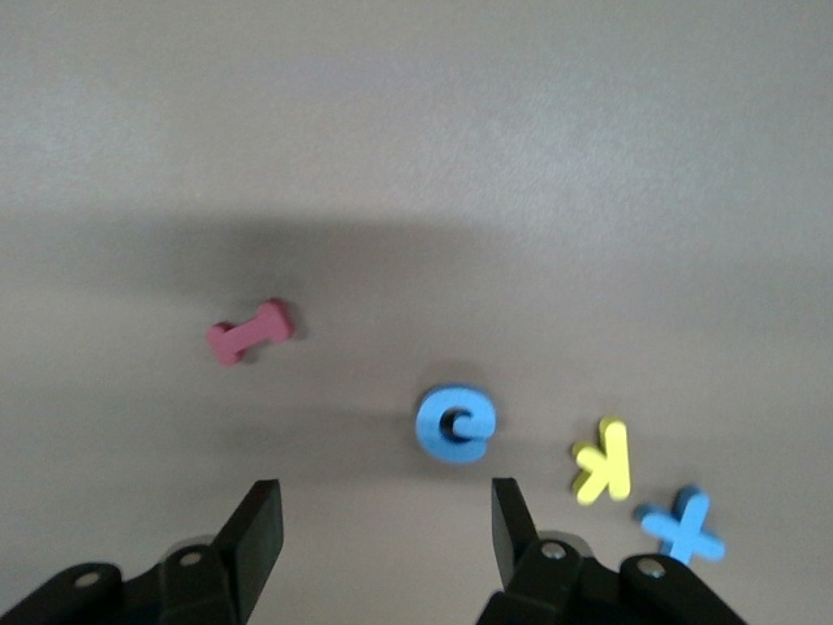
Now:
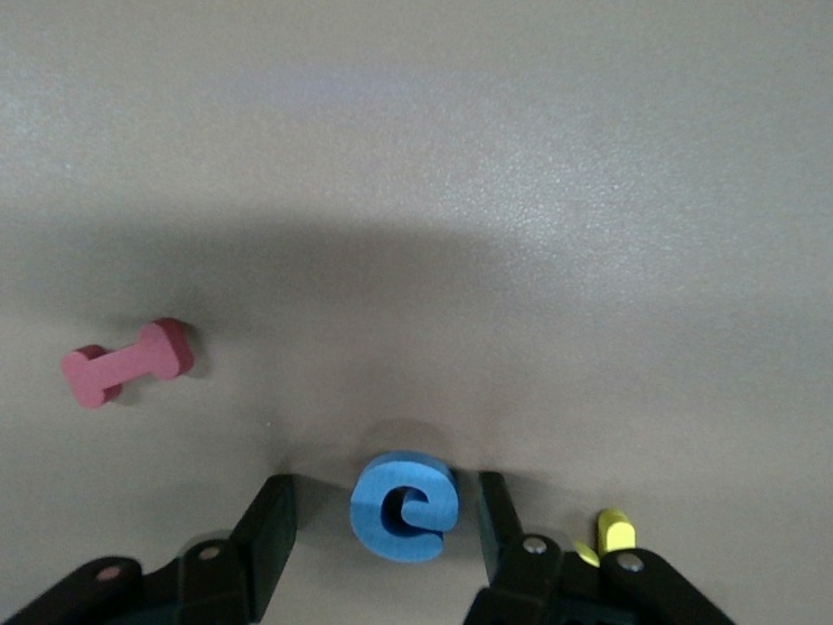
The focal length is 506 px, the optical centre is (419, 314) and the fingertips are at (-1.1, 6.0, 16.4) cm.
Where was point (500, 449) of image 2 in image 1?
[523, 377]
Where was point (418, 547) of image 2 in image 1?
[467, 450]
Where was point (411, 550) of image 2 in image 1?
[463, 453]
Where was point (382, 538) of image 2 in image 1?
[440, 445]
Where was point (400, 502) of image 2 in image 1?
[452, 419]
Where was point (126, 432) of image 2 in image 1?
[254, 383]
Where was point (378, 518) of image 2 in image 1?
[437, 432]
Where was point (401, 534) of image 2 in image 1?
[454, 442]
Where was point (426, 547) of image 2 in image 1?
[473, 450]
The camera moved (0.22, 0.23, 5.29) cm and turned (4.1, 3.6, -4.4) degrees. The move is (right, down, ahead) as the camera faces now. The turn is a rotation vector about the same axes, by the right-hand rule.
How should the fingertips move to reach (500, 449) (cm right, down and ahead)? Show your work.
Match in image 1: (523, 377)
Lens distortion: small
Without the rotation = (523, 377) rotated by (-4.1, -3.6, 4.4) degrees = (485, 420)
Parallax in y = 420 - 449 = -29 px
Pixels from centre = 420 - 314 = 106 px
Depth = (focal length * move down - pixels from centre * move ahead) / parallax = (506 * 0.23 - 106 * 5.29) / (-29) = (116.38 - 560.74) / (-29) = -444.36 / (-29) = 15.3 cm
Right of the camera = (x - centre x) * depth / focal length = (500 - 419) * 15.3 / 506 = 2.4 cm
Down from the camera = (y - centre y) * depth / focal length = (449 - 314) * 15.3 / 506 = 4.1 cm
From the fingertips = (right, down, depth) - fingertips = (2.4, 4.1, 15.3) - (-1.1, 6.0, 16.4) = (3.5, -1.9, -1.1) cm
Would closing now pinch that exact spot? no
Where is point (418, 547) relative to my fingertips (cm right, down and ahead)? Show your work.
Match in image 1: (467, 450)
Lens distortion: small
Without the rotation = (467, 450) rotated by (-4.1, -3.6, 4.4) degrees = (424, 491)
Parallax in y = 491 - 547 = -56 px
Pixels from centre = 491 - 314 = 177 px
Depth = (focal length * move down - pixels from centre * move ahead) / parallax = (506 * 0.23 - 177 * 5.29) / (-56) = (116.38 - 936.33) / (-56) = -819.95 / (-56) = 14.6 cm
Right of the camera = (x - centre x) * depth / focal length = (418 - 419) * 14.6 / 506 = 0.0 cm
Down from the camera = (y - centre y) * depth / focal length = (547 - 314) * 14.6 / 506 = 6.7 cm
From the fingertips = (right, down, depth) - fingertips = (0.0, 6.7, 14.6) - (-1.1, 6.0, 16.4) = (1.1, 0.7, -1.8) cm
Would closing now pinch that exact spot? yes
